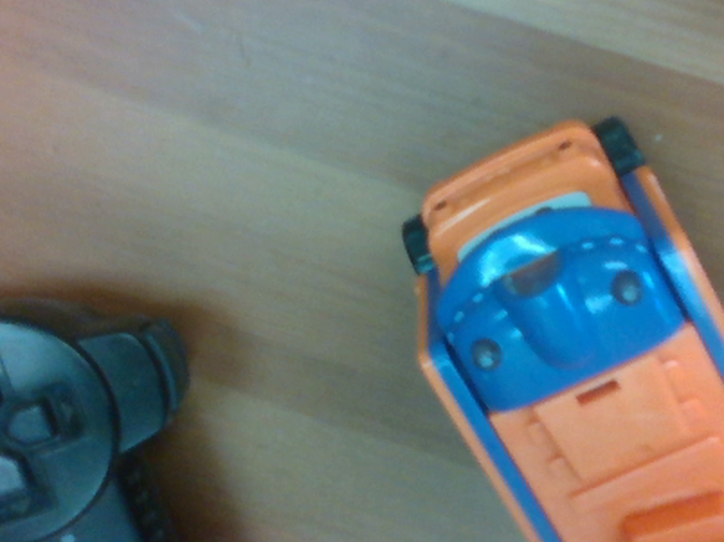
nearer the camera, the point at (199, 141) or the car at (606, 397):
car at (606, 397)
the controller at (13, 492) distance to camera (inches):
8.3
farther from lens, the point at (269, 442) or the point at (528, 479):
point at (269, 442)
estimated depth of the point at (134, 261) (inches):
9.6
distance camera to the point at (62, 166) (inches):
9.5
